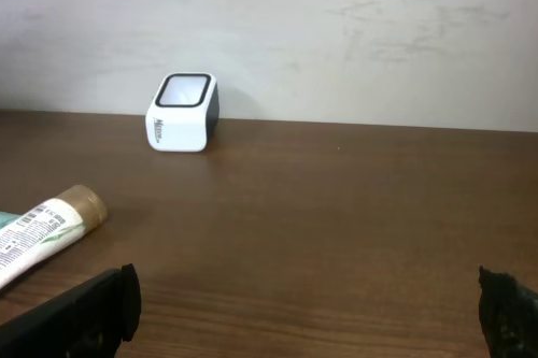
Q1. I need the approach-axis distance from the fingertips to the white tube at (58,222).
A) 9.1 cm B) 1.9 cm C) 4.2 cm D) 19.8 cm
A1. D) 19.8 cm

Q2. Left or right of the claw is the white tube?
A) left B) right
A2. A) left

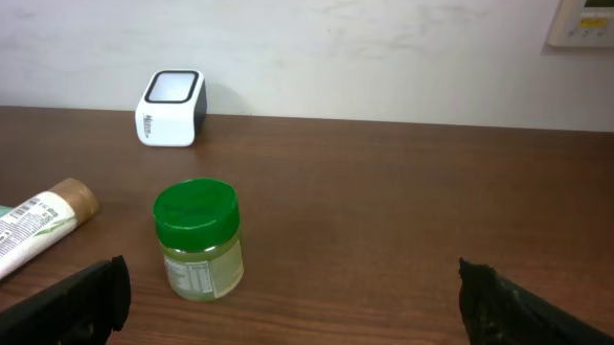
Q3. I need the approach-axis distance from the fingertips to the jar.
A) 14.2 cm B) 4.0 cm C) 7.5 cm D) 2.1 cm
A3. A) 14.2 cm

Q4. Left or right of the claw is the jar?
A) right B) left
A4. B) left

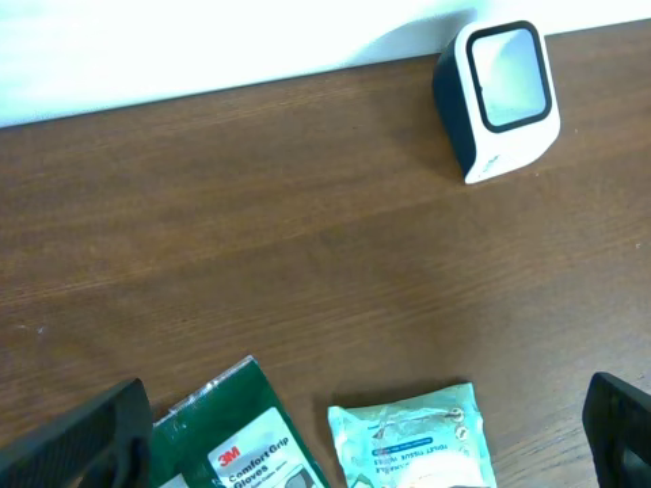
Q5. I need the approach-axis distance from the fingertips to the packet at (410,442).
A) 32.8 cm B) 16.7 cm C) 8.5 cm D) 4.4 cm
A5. B) 16.7 cm

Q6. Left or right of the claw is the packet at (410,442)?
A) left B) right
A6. B) right

